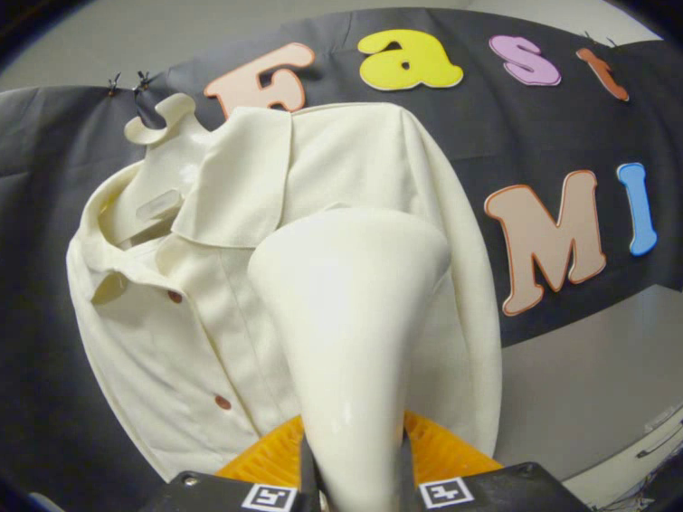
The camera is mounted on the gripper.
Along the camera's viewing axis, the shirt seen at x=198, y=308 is 0.19 metres out.
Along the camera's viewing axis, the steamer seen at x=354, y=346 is 0.10 metres out.
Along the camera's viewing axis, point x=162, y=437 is 0.19 metres out.
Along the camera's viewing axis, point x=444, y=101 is 0.54 metres out.
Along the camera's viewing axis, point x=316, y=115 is 0.22 metres out.
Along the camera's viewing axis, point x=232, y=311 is 0.19 metres out.
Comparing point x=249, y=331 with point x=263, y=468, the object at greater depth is point x=249, y=331.
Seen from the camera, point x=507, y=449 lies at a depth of 0.23 metres.
